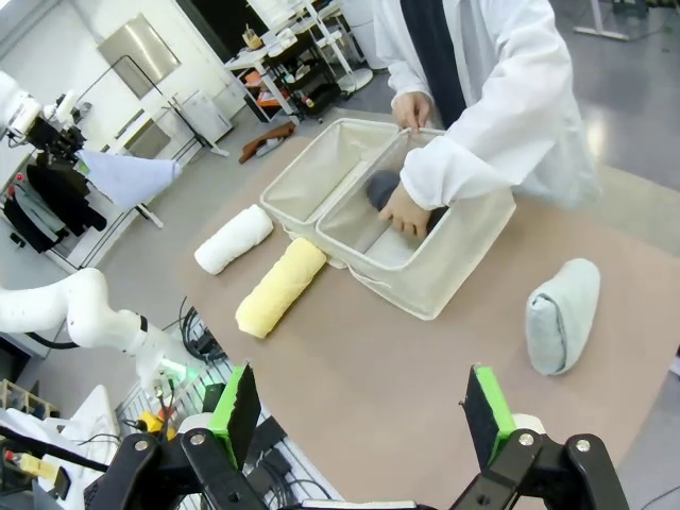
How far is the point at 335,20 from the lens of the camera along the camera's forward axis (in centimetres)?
308.2

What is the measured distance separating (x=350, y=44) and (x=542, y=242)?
11.234 ft

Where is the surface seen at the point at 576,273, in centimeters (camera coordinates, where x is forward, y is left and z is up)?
(45.6, -31.9, -1.3)

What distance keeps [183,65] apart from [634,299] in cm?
448.0

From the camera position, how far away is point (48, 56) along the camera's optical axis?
271.5 centimetres

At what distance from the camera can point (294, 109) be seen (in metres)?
3.26

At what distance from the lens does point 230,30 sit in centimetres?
343.6

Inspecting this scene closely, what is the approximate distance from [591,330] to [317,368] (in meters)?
0.46

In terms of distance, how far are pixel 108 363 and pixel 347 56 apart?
344.7cm

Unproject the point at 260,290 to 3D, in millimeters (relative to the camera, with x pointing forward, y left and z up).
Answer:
(740, 155, -52)

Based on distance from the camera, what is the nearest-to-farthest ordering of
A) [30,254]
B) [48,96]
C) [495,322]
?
[495,322]
[48,96]
[30,254]

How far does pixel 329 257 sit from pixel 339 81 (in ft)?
9.76

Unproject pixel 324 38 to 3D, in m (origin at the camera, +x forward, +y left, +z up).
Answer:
(2.901, 0.136, 1.918)

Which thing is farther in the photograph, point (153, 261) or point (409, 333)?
point (153, 261)

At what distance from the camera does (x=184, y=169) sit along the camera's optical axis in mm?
4124

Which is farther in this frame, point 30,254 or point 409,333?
point 30,254

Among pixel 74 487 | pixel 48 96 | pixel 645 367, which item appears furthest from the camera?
pixel 48 96

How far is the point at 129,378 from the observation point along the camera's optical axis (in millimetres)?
2350

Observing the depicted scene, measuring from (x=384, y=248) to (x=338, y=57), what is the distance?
2952 millimetres

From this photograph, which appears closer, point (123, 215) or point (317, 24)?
point (317, 24)

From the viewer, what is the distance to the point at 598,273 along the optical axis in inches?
19.83

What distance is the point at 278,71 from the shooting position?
2.95 m

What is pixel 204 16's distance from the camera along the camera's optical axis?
10.569 ft
